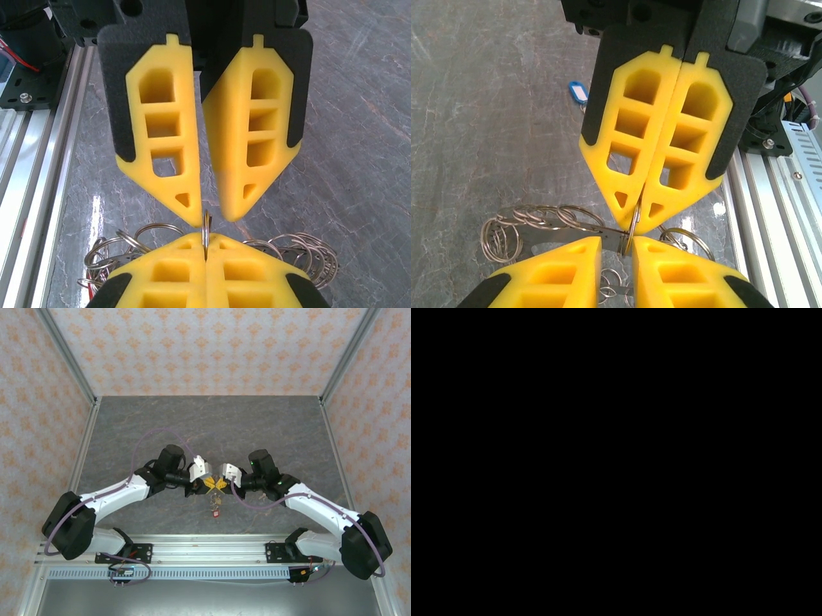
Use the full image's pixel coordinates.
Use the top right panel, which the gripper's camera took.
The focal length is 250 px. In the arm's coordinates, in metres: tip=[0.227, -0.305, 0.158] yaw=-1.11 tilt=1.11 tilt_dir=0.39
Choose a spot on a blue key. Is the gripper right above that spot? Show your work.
Blue key: at (578, 92)
Spot straight below the gripper: (615, 250)
Offset right in the picture ≈ -0.035 m
Offset up in the picture ≈ 0.252 m
Picture right, in the arm's axes = (cos(yaw), sin(yaw)) = (cos(-1.11), sin(-1.11)) = (0.445, -0.896)
Picture up, in the arm's axes = (-sin(yaw), cos(yaw)) = (0.896, 0.445)
Move = offset right * picture right + offset up * picture up = -0.035 * (0.445, -0.896) + 0.252 * (0.896, 0.445) = (0.210, 0.144) m
Goal = tip + move = (0.227, -0.305) + (0.210, 0.144) = (0.437, -0.161) m
Distance to move = sqrt(0.210^2 + 0.144^2) = 0.255 m
Lined up (within 0.02 m)? 0.255 >= 0.02, so no
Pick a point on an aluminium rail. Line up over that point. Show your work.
Aluminium rail: at (780, 192)
Spot straight below the gripper: (615, 250)
Offset right in the picture ≈ 0.214 m
Offset up in the picture ≈ 0.115 m
Picture right, in the arm's axes = (cos(yaw), sin(yaw)) = (cos(-1.11), sin(-1.11)) = (0.445, -0.896)
Picture up, in the arm's axes = (-sin(yaw), cos(yaw)) = (0.896, 0.445)
Move = offset right * picture right + offset up * picture up = 0.214 * (0.445, -0.896) + 0.115 * (0.896, 0.445) = (0.198, -0.141) m
Goal = tip + move = (0.227, -0.305) + (0.198, -0.141) = (0.425, -0.446) m
Distance to move = sqrt(0.198^2 + (-0.141)^2) = 0.243 m
Lined up before the move (within 0.02 m)? 0.243 >= 0.02, so no
